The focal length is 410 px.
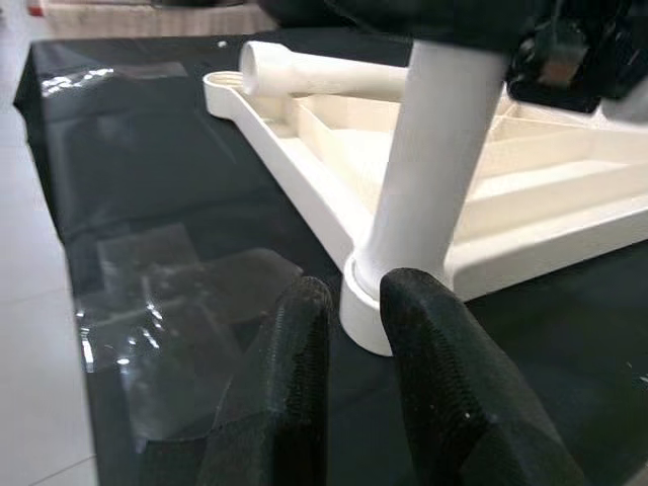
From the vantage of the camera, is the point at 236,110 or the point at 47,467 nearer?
the point at 236,110

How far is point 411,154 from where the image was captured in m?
0.150

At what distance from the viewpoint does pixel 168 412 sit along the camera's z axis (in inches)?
6.75

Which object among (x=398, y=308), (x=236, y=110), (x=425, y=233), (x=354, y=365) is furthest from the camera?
(x=236, y=110)

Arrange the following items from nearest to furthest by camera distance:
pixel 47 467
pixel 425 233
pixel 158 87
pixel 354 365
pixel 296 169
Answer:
pixel 425 233
pixel 354 365
pixel 296 169
pixel 158 87
pixel 47 467

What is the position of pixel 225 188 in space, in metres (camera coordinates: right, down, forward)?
(-0.081, -0.038, 0.315)

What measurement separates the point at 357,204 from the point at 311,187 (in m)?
0.047

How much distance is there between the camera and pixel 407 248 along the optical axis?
169 millimetres

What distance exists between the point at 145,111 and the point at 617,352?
0.434 metres

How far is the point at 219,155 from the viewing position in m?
0.355

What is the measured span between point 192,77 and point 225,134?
0.178m

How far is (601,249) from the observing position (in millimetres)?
271

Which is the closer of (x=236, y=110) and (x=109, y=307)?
(x=109, y=307)

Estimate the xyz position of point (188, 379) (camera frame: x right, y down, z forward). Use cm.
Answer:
(-6.5, 6.4, 18.6)

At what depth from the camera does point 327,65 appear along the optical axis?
378mm

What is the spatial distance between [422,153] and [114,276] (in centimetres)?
18.0

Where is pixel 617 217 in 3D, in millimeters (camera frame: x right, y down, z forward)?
(176, -13, 255)

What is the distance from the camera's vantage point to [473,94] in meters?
0.133

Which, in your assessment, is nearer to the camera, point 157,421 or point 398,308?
point 398,308

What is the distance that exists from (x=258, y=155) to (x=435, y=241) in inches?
8.74

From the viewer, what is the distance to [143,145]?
358 mm

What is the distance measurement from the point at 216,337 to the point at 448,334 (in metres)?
0.159

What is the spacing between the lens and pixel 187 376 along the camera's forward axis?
0.187 metres
